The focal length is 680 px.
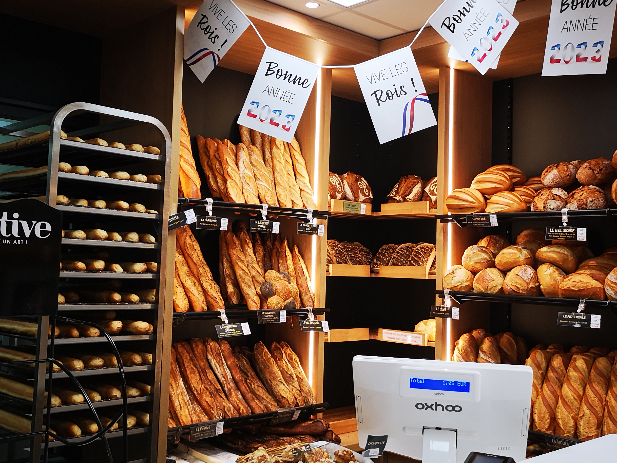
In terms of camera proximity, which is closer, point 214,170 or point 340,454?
point 340,454

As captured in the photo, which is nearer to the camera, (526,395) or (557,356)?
(526,395)

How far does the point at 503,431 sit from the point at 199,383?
6.65 feet

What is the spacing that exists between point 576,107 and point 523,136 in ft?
1.25

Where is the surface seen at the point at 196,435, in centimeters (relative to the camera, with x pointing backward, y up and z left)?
(-333, -99, 55)

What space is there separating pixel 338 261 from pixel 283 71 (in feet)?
4.79

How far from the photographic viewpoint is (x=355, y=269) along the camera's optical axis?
434 cm

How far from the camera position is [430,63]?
4111 millimetres

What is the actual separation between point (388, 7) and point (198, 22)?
39.4 inches

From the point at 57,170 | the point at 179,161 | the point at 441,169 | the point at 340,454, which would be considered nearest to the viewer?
the point at 340,454

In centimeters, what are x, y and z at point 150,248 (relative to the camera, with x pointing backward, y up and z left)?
(-316, -8, 73)

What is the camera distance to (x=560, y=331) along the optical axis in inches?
156

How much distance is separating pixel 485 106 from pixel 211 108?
5.73 feet

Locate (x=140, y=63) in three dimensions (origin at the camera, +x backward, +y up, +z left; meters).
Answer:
(-3.57, 0.89, 0.89)

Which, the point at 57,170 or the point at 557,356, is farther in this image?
the point at 557,356

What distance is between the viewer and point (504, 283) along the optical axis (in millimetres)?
3692

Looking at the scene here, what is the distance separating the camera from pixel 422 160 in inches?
189

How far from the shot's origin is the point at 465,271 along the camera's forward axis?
12.7 feet

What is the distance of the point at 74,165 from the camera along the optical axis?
3.40m

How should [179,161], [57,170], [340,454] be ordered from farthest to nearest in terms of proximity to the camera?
1. [179,161]
2. [57,170]
3. [340,454]

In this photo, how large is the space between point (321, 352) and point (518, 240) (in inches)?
52.1

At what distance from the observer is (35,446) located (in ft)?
9.24

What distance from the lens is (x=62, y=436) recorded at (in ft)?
9.42
